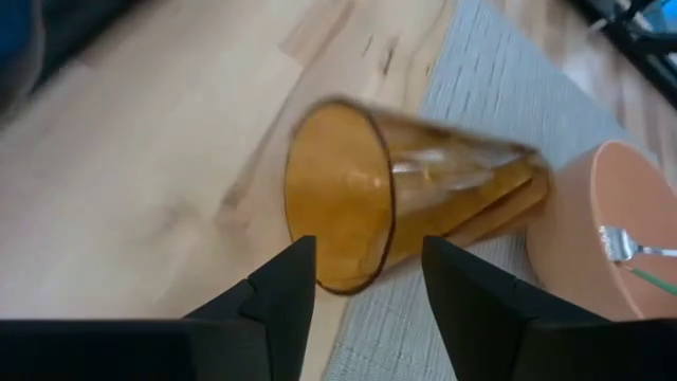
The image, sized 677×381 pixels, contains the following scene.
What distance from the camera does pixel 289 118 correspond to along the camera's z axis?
216 mm

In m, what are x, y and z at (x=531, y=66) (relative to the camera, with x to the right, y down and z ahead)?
(0.215, -0.144, 0.383)

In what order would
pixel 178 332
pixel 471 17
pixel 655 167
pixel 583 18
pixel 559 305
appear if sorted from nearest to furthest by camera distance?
pixel 178 332 < pixel 559 305 < pixel 655 167 < pixel 471 17 < pixel 583 18

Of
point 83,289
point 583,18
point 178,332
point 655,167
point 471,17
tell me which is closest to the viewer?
point 178,332

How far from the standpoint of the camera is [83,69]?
6.64 inches

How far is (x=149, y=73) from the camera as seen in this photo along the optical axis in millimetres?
184

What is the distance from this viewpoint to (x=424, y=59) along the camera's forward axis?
297 mm

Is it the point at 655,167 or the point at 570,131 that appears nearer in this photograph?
the point at 655,167

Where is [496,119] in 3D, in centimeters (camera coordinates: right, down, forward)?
(14.7, -7.1, 32.2)

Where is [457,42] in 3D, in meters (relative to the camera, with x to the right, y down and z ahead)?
(0.112, -0.145, 0.327)

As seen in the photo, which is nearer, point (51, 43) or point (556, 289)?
point (51, 43)

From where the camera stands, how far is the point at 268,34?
0.744 ft

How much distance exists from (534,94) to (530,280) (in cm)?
20.9

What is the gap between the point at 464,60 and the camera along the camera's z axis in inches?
12.77

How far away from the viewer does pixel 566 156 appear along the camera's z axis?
1.193ft

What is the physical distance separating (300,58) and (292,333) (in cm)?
20.2

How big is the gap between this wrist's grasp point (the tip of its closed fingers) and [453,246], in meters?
0.03

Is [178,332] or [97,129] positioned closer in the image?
[178,332]

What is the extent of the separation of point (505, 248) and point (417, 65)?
0.17m

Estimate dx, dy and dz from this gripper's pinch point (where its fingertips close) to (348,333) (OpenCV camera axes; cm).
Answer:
(-0.6, 6.0, 8.4)

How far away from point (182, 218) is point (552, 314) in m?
0.16

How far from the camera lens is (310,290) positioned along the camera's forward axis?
0.305 ft

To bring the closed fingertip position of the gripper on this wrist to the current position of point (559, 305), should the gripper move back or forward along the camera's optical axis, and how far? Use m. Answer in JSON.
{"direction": "back", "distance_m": 0.046}

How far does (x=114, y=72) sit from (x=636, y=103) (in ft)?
2.13

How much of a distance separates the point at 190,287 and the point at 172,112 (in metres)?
0.09

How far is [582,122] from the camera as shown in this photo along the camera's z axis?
0.40 m

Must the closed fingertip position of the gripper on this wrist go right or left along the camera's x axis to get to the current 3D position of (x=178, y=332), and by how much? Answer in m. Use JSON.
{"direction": "left", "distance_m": 0.027}
